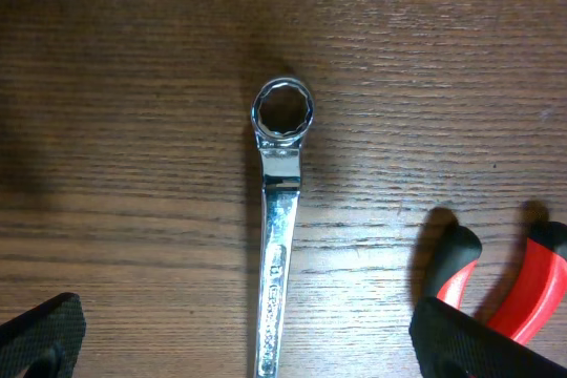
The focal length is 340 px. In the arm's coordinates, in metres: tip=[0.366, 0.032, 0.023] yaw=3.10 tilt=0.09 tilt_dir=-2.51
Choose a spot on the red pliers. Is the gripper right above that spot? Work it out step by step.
Red pliers: pixel (526, 310)
Where the gripper would land: (241, 249)
Gap right in the image: about 0.110 m
Gap up in the image: about -0.024 m
Image right, in the arm's axes = (cos(yaw), sin(yaw)) = (cos(3.10), sin(3.10)) = (-0.999, 0.042)
Image up, in the arm's axes = (-sin(yaw), cos(yaw)) = (-0.042, -0.999)
Move = gap right * image right + gap up * image up = 0.110 * (-0.999, 0.042) + (-0.024) * (-0.042, -0.999) = (-0.109, 0.029) m
New position = tip + move = (0.366, 0.032) + (-0.109, 0.029) = (0.257, 0.061) m
Distance to move = sqrt((-0.109)^2 + 0.029^2) = 0.113 m
Lined up (within 0.02 m)? 0.113 >= 0.02, so no
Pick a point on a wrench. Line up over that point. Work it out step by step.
Wrench: pixel (278, 135)
Where the gripper would land: (241, 249)
Gap right in the image: about 0.011 m
Gap up in the image: about 0.045 m
Image right, in the arm's axes = (cos(yaw), sin(yaw)) = (cos(3.10), sin(3.10)) = (-0.999, 0.042)
Image up, in the arm's axes = (-sin(yaw), cos(yaw)) = (-0.042, -0.999)
Move = gap right * image right + gap up * image up = 0.011 * (-0.999, 0.042) + 0.045 * (-0.042, -0.999) = (-0.013, -0.044) m
New position = tip + move = (0.366, 0.032) + (-0.013, -0.044) = (0.353, -0.012) m
Distance to move = sqrt((-0.013)^2 + (-0.044)^2) = 0.046 m
Lined up already (within 0.02 m)? 0.046 >= 0.02, so no
